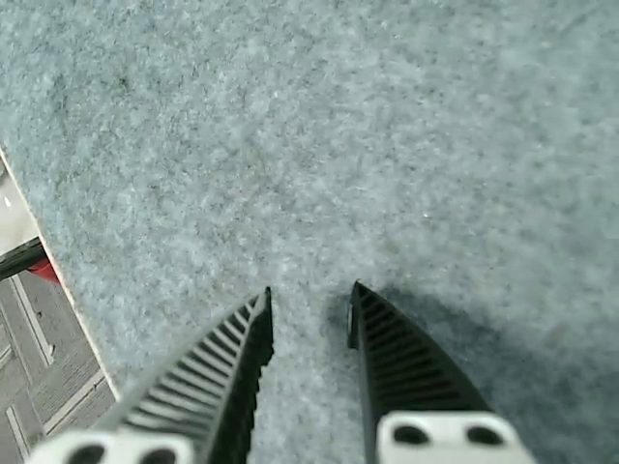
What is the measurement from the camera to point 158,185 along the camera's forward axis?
169 mm

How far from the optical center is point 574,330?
10.7cm

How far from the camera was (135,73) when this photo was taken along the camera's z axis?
0.185 m

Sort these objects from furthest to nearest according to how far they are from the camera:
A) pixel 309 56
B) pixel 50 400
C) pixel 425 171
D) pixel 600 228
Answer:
pixel 50 400 > pixel 309 56 > pixel 425 171 > pixel 600 228

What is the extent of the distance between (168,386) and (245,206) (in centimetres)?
7.5

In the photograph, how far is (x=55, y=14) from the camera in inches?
8.52

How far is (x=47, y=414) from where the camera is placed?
1080mm

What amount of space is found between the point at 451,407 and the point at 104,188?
156mm

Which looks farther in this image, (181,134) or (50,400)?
(50,400)

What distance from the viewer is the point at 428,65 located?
5.28 inches

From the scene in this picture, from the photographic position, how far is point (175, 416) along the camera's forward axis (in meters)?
0.082

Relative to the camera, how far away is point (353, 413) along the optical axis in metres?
0.126

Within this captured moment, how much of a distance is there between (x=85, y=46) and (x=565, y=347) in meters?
0.222

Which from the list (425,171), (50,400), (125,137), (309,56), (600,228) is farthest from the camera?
(50,400)

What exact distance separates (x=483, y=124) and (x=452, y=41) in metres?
0.029

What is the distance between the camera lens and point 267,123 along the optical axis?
154 mm

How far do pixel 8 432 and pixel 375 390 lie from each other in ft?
4.579

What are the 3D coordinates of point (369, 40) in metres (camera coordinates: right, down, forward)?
(0.020, -0.064, 0.144)

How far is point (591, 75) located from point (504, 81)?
0.070 feet

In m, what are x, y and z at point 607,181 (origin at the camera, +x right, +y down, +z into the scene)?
(0.075, -0.013, 0.110)

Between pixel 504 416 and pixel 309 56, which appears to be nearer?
pixel 504 416

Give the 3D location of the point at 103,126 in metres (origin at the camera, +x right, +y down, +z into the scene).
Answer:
(-0.088, -0.046, 0.187)

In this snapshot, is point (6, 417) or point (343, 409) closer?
point (343, 409)
